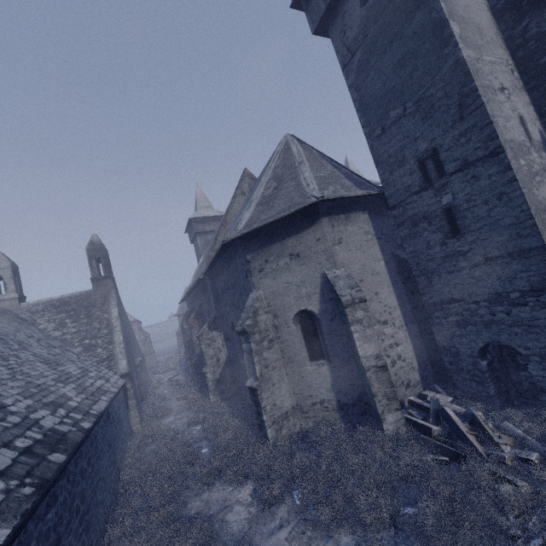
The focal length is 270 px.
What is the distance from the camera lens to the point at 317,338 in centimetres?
937

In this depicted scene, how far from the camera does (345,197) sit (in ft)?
29.4

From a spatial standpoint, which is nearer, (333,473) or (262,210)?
(333,473)

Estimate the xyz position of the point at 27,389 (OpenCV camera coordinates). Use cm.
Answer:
(-648, 308, 721)

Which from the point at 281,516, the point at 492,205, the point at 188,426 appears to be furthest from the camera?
the point at 188,426

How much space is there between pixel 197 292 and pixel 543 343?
710 inches

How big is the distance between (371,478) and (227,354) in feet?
34.2

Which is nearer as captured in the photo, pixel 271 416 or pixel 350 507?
pixel 350 507

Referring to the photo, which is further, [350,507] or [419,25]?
[419,25]

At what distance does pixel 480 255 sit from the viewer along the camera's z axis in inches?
279

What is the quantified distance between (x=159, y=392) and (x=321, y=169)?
21.5 meters

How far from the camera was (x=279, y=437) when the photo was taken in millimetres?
8820

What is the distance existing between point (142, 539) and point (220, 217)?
27.0m

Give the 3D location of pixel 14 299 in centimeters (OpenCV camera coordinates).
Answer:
(-1704, 177, 1797)

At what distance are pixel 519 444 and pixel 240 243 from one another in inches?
368

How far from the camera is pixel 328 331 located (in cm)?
908

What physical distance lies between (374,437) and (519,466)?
2.99 metres

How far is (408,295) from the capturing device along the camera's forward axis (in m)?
9.70

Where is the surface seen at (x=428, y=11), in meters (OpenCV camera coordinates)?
(3.97, -6.67, 6.97)

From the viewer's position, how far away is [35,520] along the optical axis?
403 cm

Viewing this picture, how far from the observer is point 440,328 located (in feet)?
27.9

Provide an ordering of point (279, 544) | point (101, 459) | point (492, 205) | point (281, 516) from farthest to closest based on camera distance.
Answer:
point (101, 459) → point (492, 205) → point (281, 516) → point (279, 544)

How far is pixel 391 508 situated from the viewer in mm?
5160
